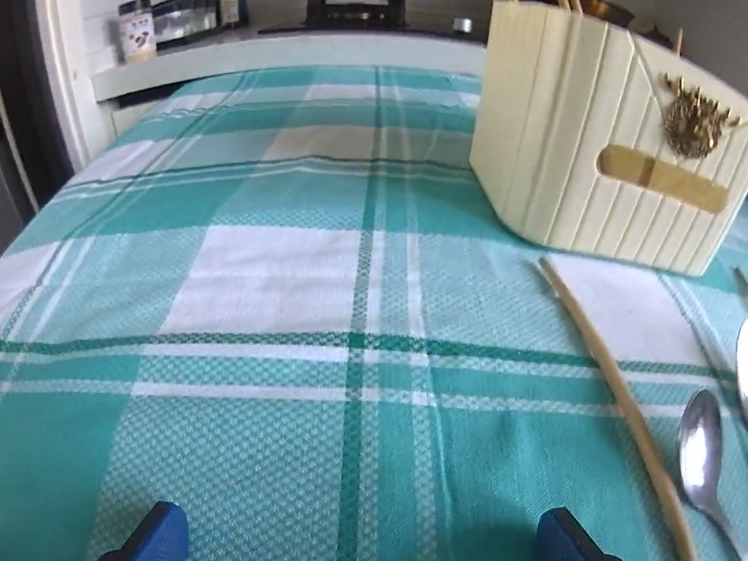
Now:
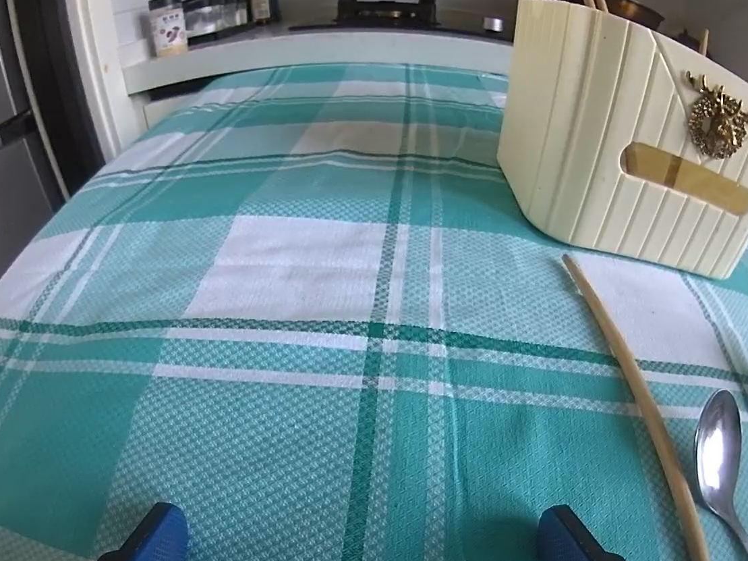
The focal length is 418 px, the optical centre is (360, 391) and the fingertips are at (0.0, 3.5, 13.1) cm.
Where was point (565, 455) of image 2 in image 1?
[550, 459]
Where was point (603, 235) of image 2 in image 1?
[579, 236]
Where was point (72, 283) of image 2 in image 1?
[45, 300]
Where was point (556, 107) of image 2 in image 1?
[531, 111]
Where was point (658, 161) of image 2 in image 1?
[633, 161]
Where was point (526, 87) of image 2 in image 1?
[501, 90]
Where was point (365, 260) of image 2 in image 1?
[341, 269]
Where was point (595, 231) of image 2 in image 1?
[571, 232]
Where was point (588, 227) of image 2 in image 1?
[564, 228]
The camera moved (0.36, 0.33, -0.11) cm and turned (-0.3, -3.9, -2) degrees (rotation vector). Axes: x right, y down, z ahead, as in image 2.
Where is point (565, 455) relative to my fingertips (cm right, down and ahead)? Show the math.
Match in image 1: (550, 459)
Lens distortion: too large to triangulate
Depth by eye ≈ 12.2 cm
Right of the camera ≈ 6.6 cm
Down from the camera ≈ 2.1 cm
From the fingertips = (right, down, depth) - fingertips = (6.6, 2.1, 12.2) - (0.0, 3.5, 13.1) = (6.6, -1.4, -0.9) cm
If I closed now, would that point be between the fingertips? no
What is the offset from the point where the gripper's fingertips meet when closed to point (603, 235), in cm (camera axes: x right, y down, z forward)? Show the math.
Match in image 1: (579, 236)
Lens distortion: too large to triangulate
Depth by eye ≈ 17.9 cm
Right of the camera ≈ 12.6 cm
Down from the camera ≈ -8.1 cm
From the fingertips = (right, down, depth) - fingertips = (12.6, -8.1, 17.9) - (0.0, 3.5, 13.1) = (12.6, -11.6, 4.8) cm
If I closed now, would that point be between the fingertips? no
